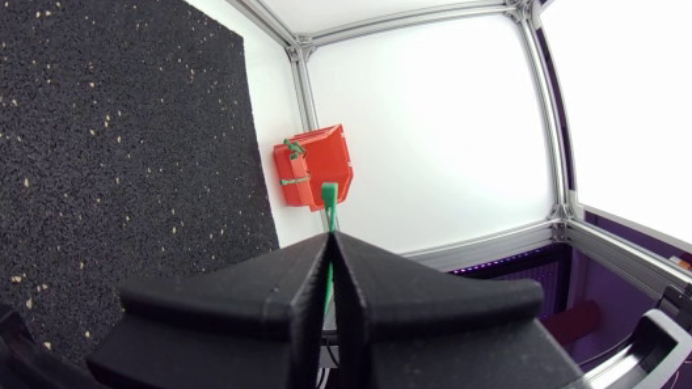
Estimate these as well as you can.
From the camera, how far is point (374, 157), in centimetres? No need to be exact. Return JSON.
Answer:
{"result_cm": 87}
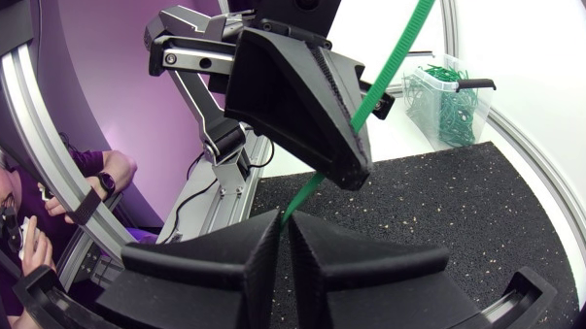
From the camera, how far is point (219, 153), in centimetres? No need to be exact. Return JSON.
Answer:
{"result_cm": 39}
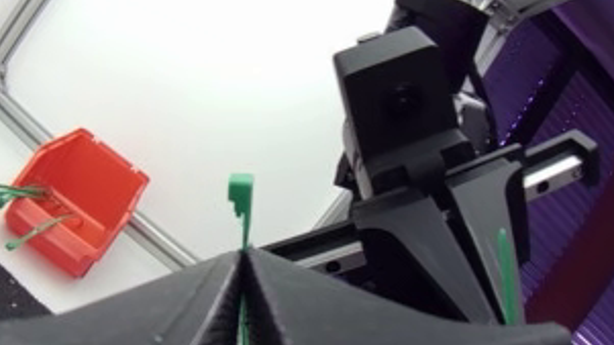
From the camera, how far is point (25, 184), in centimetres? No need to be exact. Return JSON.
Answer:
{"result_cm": 50}
